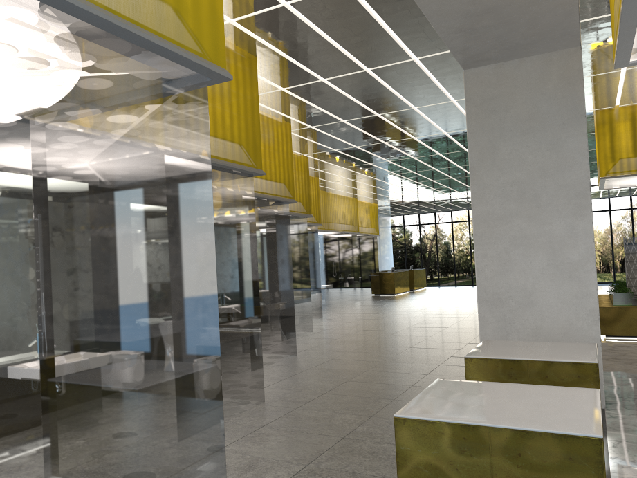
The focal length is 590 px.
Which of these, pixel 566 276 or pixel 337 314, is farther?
pixel 337 314

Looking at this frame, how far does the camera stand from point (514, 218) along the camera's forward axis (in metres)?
10.2

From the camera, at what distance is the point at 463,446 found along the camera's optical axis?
4.45 meters

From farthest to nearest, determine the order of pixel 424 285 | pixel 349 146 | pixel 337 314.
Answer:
1. pixel 424 285
2. pixel 337 314
3. pixel 349 146

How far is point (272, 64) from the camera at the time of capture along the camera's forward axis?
10.8 meters

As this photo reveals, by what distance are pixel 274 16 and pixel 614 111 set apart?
11508 millimetres

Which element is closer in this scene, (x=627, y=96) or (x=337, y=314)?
(x=627, y=96)

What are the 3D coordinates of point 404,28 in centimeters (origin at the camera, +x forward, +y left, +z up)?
(978, -129, 327)

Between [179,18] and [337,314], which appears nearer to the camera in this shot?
[179,18]

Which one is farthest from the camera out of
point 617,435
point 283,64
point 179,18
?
point 283,64

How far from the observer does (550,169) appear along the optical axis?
10042 millimetres

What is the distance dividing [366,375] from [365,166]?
12.5 m

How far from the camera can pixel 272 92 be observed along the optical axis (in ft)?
40.9

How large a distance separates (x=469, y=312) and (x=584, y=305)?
16.7m

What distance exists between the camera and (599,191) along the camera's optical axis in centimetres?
4112

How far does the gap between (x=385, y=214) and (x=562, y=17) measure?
1610 inches

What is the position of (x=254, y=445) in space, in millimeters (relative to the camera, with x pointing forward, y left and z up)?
(7567, 822, -2658)

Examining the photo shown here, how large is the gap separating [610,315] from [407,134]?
23.0 feet

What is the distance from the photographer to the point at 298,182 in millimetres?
19574

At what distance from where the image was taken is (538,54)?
33.2 ft

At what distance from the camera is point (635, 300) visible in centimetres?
1743

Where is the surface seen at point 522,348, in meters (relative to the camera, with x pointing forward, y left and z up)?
(7.91, -2.41, -1.35)

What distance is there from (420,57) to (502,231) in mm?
3455
